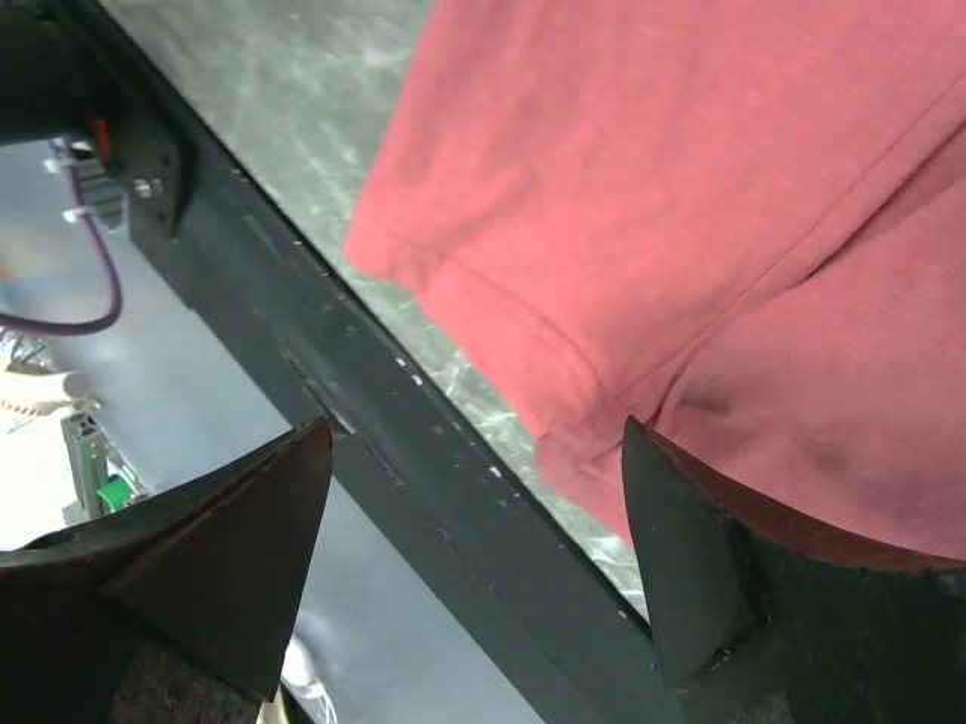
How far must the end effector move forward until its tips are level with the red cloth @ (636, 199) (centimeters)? 6.0
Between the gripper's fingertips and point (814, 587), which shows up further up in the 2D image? The gripper's fingertips
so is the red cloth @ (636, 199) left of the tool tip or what No
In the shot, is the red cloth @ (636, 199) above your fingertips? Yes
